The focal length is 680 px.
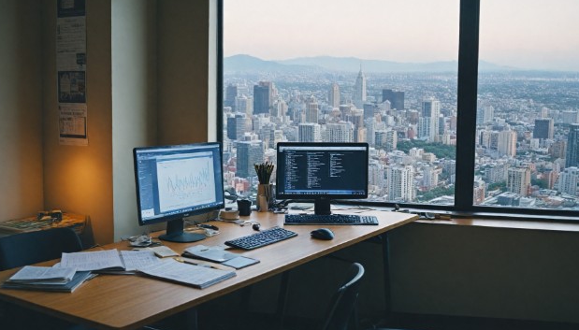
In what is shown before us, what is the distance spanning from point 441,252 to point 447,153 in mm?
659

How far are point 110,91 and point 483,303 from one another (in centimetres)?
271

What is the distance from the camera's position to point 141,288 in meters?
2.74

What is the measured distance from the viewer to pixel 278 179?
4218 mm

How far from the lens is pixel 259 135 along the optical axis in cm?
478

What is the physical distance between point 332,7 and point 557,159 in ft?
5.80

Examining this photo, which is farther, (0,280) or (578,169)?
(578,169)

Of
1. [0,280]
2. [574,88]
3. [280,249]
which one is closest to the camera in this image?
[0,280]

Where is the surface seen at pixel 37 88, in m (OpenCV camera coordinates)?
(-1.68, -0.51, 4.57)

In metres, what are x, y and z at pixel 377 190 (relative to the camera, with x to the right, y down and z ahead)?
(0.60, 0.17, 4.64)

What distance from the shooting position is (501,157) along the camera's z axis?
444 cm

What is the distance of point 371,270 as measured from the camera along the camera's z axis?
4527 mm

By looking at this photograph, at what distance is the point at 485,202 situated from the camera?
4.51 meters

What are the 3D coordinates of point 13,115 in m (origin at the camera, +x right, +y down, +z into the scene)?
(-1.79, -0.32, 4.42)

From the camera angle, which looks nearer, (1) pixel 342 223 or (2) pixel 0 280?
(2) pixel 0 280

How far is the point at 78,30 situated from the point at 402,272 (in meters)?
2.62

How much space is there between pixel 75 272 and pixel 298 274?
2.07 m

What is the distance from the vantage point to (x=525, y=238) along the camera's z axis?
167 inches

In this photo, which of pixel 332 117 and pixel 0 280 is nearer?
pixel 0 280

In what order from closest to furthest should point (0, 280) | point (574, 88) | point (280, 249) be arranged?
point (0, 280) → point (280, 249) → point (574, 88)

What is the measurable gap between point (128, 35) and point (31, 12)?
2.21 feet

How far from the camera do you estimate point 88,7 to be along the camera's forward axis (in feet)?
14.2

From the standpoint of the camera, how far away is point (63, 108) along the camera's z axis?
4.52 meters
